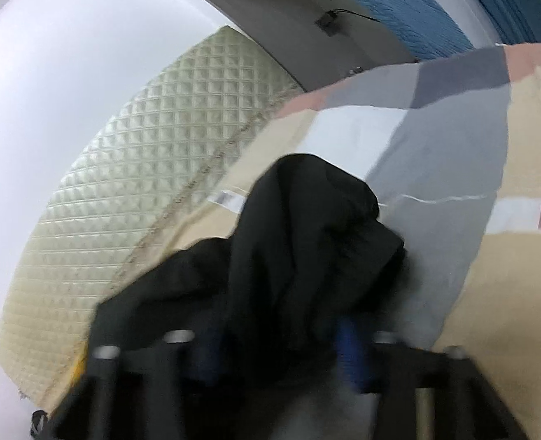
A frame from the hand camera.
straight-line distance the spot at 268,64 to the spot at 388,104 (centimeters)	52.2
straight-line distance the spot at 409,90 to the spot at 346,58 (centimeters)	64.8
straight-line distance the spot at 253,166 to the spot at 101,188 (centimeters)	47.7
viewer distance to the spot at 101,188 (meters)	0.622
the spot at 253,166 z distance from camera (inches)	19.8
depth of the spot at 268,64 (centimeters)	72.9
